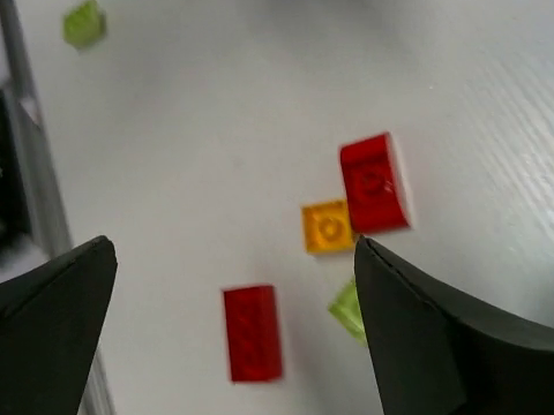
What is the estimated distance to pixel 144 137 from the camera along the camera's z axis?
0.416 m

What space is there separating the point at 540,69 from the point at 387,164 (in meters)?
0.101

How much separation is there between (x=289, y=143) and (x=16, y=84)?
402 mm

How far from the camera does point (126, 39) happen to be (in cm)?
44.9

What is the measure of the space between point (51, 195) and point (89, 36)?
0.175 meters

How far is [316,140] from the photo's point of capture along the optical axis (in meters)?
0.328

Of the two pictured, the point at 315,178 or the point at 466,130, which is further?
the point at 315,178

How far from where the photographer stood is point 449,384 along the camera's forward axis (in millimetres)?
83

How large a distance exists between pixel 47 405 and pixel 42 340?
0.053 ft

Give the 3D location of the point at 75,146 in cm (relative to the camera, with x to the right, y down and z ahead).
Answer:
(-21.3, -6.4, 46.5)

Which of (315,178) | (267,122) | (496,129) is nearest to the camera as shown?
(496,129)

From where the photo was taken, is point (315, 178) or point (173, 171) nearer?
point (315, 178)

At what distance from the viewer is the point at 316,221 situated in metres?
0.298

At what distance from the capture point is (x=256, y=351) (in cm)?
30.4

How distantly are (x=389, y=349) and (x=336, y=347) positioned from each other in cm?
19.0

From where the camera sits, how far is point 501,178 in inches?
10.48

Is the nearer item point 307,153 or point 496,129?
point 496,129

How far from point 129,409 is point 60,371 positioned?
0.310 meters

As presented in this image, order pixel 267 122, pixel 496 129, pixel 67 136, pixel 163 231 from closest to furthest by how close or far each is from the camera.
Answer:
pixel 496 129 < pixel 267 122 < pixel 163 231 < pixel 67 136

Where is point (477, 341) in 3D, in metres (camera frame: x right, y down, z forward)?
(0.032, 0.021, 0.073)

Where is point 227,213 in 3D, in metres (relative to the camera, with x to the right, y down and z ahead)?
(-0.039, 0.005, 0.357)

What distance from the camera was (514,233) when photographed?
0.259m

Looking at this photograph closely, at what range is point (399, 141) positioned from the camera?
298 mm
